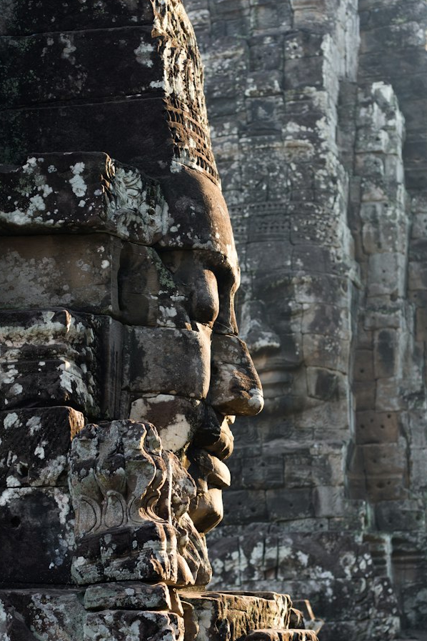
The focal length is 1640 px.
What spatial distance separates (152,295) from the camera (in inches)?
273

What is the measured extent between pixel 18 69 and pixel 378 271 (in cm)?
1059

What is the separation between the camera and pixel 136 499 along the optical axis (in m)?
5.82

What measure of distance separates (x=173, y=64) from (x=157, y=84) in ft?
0.65

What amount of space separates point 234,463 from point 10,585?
32.1ft

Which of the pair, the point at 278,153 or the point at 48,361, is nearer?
the point at 48,361

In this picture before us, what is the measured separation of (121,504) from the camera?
5832 millimetres

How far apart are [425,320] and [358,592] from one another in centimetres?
426

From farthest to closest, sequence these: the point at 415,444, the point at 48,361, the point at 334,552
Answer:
the point at 415,444
the point at 334,552
the point at 48,361

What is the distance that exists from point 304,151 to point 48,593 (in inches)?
445

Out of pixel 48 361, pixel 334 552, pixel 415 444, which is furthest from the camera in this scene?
pixel 415 444

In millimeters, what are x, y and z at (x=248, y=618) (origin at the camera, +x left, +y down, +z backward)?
(-150, 1258, -6874)

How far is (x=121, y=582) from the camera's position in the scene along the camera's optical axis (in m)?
5.68

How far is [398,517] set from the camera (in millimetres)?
16985

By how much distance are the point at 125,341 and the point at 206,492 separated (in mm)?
846

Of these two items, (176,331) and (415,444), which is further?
(415,444)

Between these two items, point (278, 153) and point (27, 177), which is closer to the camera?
point (27, 177)

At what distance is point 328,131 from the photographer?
1691 centimetres

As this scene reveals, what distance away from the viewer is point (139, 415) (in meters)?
6.79

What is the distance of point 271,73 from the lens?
16930mm

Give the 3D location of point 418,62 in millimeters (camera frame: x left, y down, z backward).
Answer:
(-2314, -2903, -18653)

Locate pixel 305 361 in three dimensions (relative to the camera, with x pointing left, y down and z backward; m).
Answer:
(-0.91, 0.40, -16.15)

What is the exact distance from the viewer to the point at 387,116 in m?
17.8
